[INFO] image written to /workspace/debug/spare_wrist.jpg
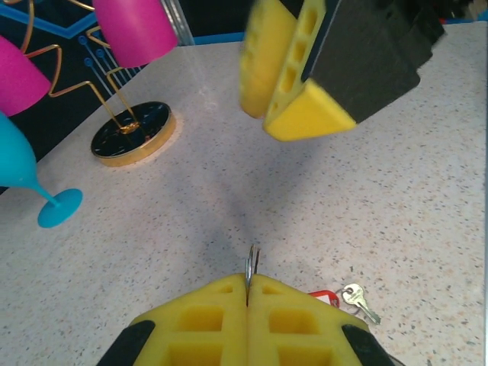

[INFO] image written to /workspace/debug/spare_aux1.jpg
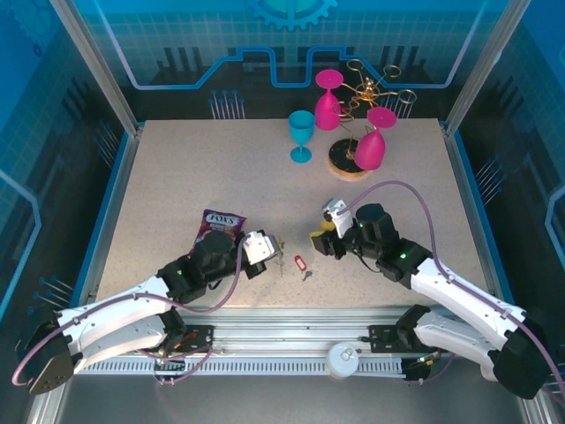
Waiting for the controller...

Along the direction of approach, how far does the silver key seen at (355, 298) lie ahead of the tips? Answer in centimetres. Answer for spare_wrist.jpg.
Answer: 11 centimeters
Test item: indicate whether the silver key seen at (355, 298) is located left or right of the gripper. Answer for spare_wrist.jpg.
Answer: right
